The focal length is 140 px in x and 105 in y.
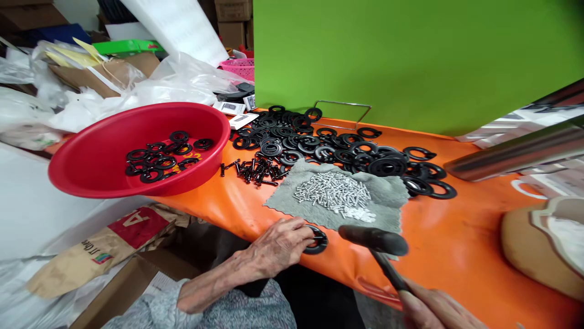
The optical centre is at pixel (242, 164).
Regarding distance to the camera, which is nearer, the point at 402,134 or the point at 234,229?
the point at 234,229

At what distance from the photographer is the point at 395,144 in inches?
15.49

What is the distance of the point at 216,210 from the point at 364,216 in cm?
29.2

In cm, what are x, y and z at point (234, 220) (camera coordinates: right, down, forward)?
(-1.7, 14.9, 28.7)

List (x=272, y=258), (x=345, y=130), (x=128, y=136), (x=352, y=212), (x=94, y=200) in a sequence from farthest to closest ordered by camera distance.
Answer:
(x=94, y=200) → (x=345, y=130) → (x=128, y=136) → (x=352, y=212) → (x=272, y=258)

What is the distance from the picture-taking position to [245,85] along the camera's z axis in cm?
56.5

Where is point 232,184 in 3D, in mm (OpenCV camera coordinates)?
(-25, 63, 343)

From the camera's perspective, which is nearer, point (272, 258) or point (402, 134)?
point (272, 258)

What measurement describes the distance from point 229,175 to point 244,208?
113 millimetres

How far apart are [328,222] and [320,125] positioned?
381 millimetres

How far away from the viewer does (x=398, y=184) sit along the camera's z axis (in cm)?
28.9

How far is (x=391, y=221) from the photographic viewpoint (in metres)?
0.27

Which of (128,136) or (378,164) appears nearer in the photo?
(378,164)

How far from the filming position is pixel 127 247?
516 mm

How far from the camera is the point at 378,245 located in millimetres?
146

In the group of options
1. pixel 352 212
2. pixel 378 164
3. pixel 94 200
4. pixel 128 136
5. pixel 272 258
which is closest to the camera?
pixel 272 258

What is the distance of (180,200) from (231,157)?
197 millimetres

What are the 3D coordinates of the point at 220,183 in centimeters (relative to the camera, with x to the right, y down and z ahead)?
(-5.6, 6.0, 34.7)

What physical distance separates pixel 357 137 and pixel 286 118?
0.22 metres

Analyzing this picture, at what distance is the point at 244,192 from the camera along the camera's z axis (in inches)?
12.88

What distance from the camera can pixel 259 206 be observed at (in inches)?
11.94

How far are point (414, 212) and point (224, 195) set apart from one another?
1.244 feet

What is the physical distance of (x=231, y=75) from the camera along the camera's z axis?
0.60 m
